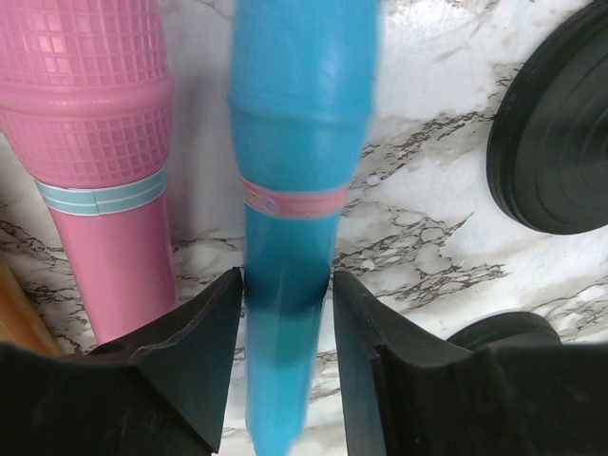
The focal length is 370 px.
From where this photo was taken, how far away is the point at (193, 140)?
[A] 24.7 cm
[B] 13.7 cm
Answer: [B] 13.7 cm
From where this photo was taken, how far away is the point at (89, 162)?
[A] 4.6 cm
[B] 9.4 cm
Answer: [B] 9.4 cm
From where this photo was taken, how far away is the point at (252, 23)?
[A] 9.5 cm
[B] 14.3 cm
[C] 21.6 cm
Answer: [A] 9.5 cm
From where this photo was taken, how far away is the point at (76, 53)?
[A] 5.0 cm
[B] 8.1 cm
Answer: [B] 8.1 cm
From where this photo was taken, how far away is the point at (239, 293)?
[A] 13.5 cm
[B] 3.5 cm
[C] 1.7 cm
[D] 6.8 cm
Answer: [A] 13.5 cm
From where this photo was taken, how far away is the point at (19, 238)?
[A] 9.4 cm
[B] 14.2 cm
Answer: [B] 14.2 cm
